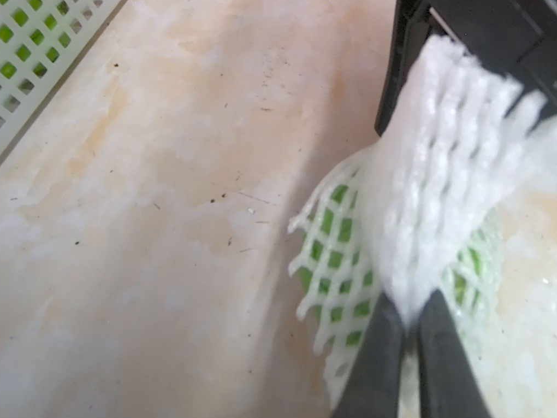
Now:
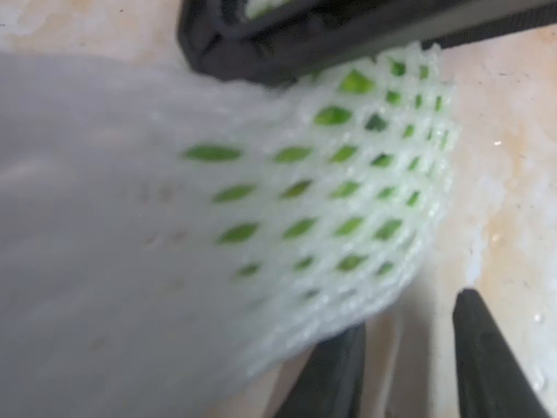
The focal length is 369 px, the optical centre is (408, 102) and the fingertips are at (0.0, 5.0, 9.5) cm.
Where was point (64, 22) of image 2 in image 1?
[64, 188]
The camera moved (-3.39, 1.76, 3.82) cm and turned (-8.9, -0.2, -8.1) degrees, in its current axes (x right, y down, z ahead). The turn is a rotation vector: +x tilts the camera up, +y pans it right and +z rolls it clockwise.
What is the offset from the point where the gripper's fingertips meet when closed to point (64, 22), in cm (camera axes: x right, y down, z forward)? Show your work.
Match in image 1: (64, 188)
Lens distortion: small, but non-square pixels can throw off triangulation
Estimated depth ≈ 14.9 cm
Right of the camera ≈ -14.0 cm
Down from the camera ≈ -3.0 cm
From the fingertips = (right, down, depth) - fingertips = (-14.0, -3.0, 14.9) - (0.0, 5.0, 9.5) = (-14.0, -8.0, 5.4) cm
Between the fingers? no
